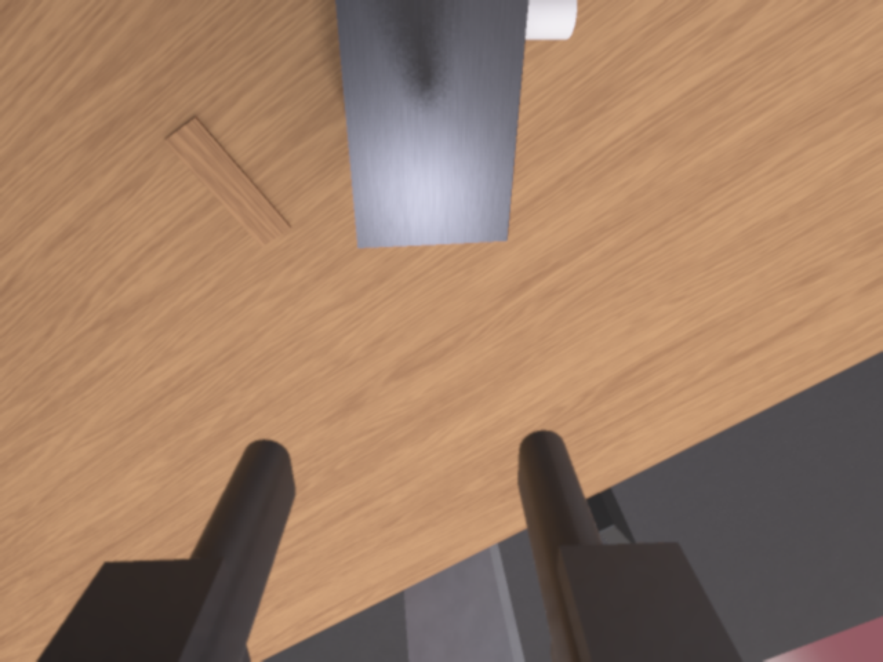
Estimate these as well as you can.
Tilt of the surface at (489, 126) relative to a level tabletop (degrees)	0°
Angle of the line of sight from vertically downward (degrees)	37°
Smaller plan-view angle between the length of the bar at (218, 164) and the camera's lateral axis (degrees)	59°
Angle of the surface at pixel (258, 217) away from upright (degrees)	90°
